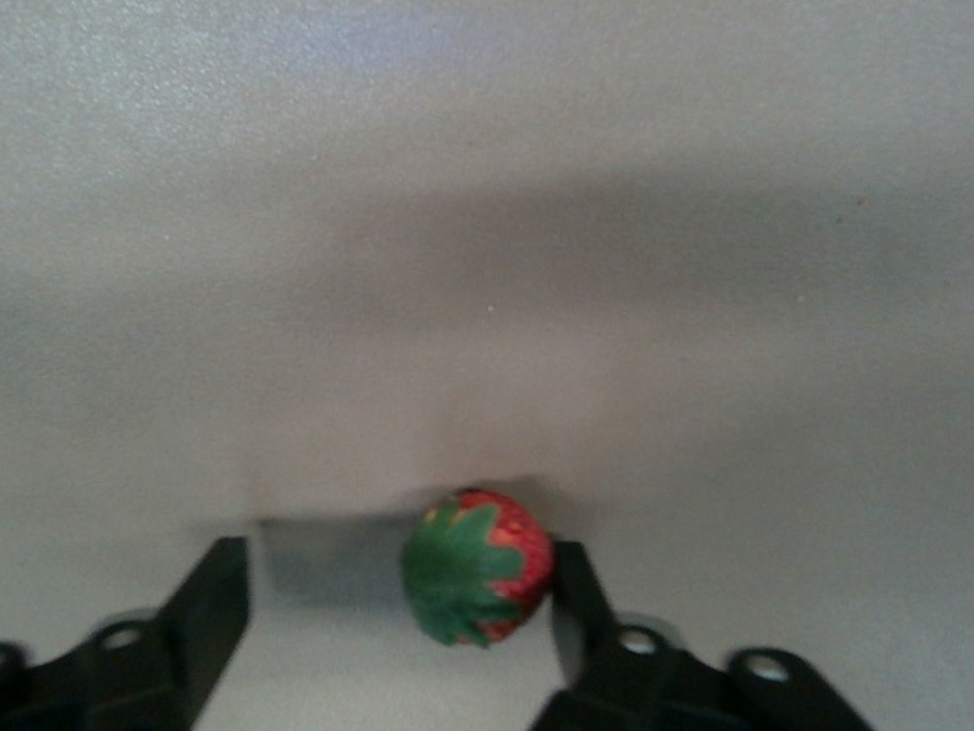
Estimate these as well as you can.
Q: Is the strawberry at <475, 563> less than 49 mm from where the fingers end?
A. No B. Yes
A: B
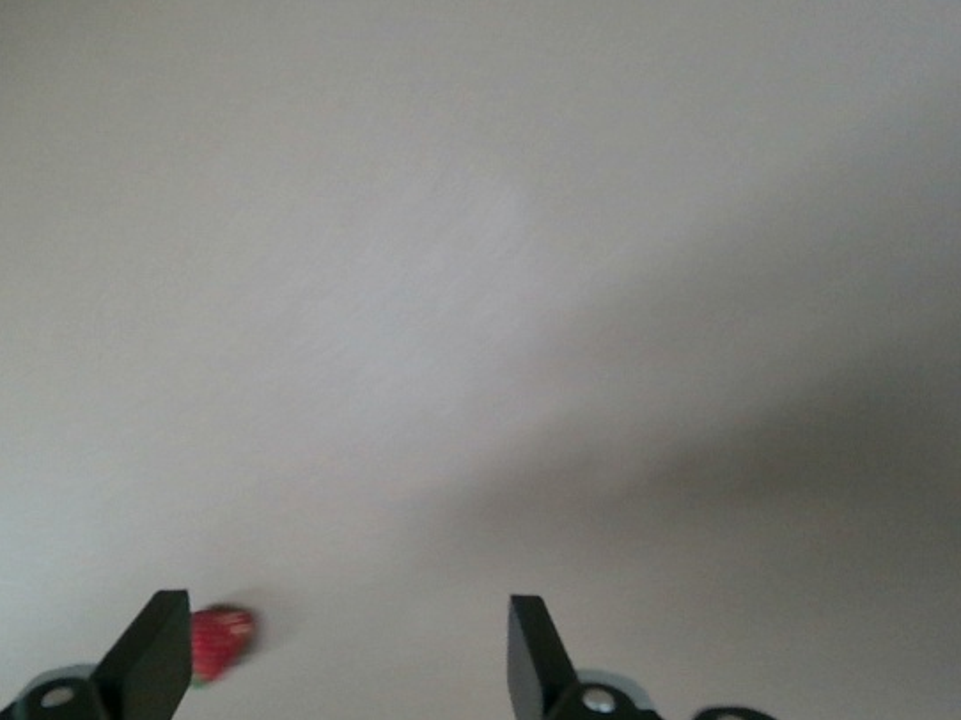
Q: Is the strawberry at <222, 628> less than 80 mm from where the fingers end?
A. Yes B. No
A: B
